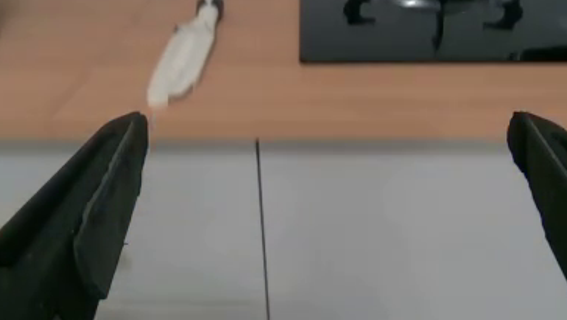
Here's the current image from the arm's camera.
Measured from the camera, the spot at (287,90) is 40.2 centimetres away.
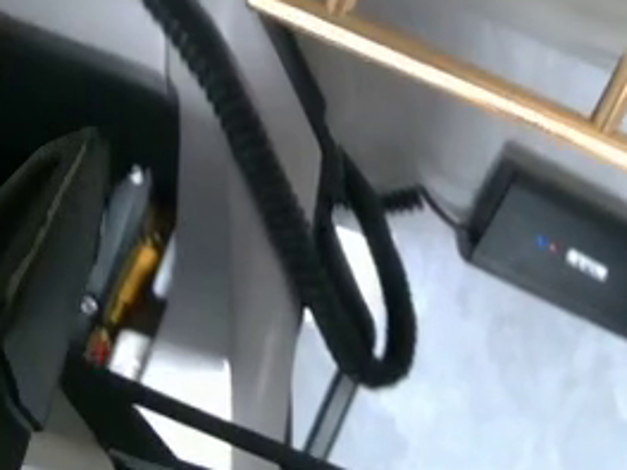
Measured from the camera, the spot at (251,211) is 47.8 centimetres away.
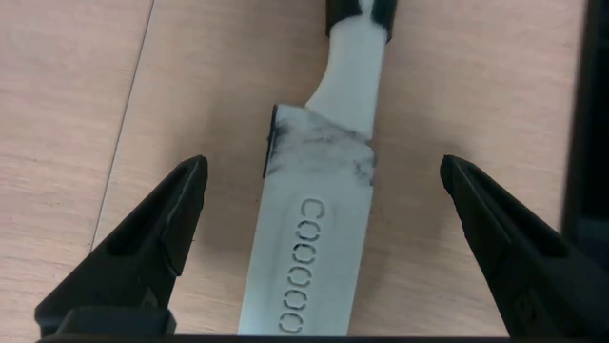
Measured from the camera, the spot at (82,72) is 14.7 centimetres away.
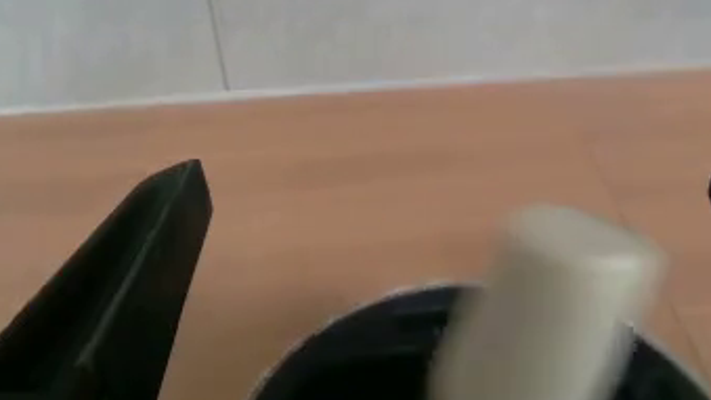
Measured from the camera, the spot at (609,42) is 69.8 centimetres away.
